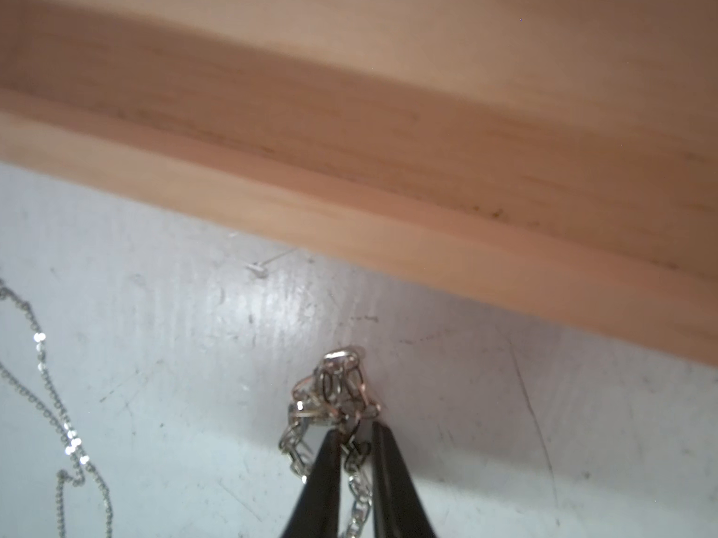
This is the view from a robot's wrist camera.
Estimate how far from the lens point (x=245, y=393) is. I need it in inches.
~4.1 in
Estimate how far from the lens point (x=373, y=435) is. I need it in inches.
~3.6 in
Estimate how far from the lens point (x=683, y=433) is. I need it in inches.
~3.4 in
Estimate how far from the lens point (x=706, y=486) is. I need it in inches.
~3.5 in
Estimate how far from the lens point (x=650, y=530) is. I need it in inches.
~3.8 in
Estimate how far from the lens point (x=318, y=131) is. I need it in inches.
~2.9 in
